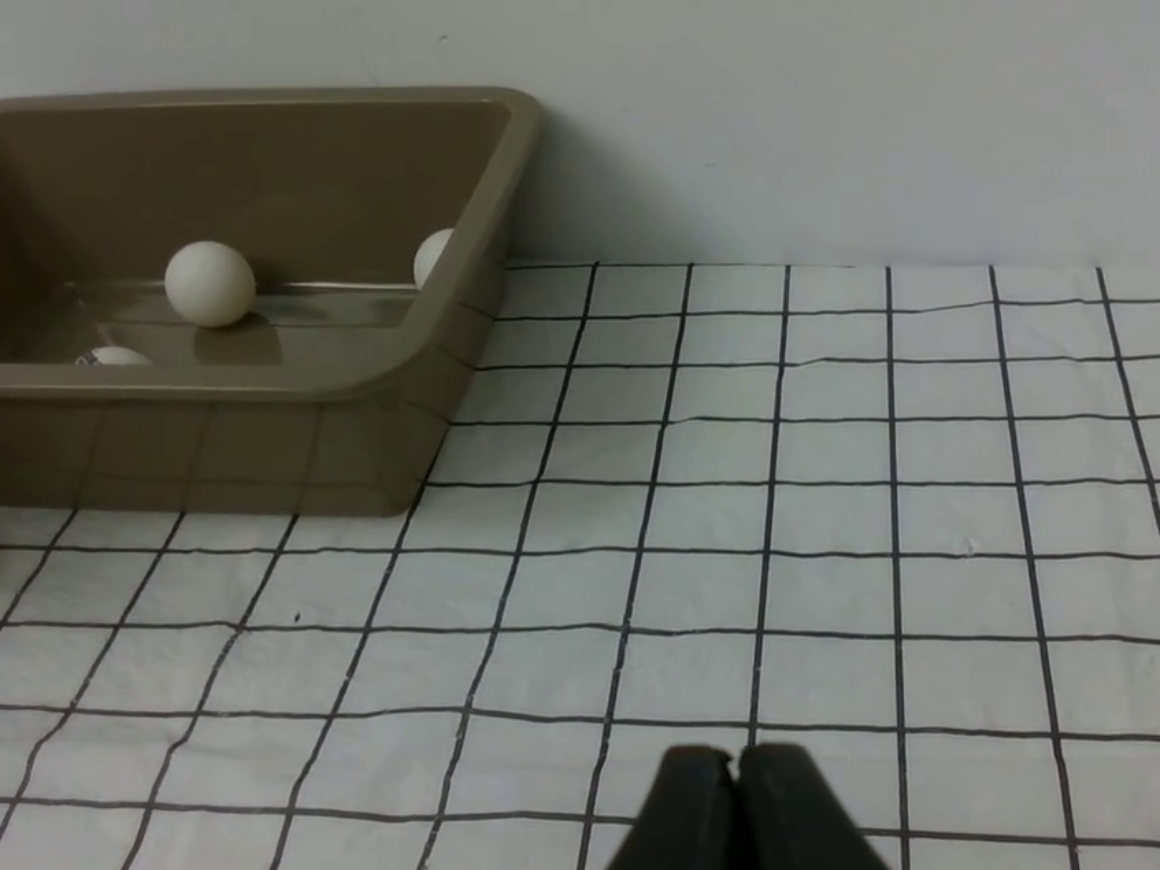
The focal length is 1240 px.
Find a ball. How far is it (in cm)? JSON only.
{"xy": [207, 282], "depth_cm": 58.2}
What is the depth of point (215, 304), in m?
0.587
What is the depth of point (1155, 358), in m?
0.531
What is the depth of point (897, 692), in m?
0.409
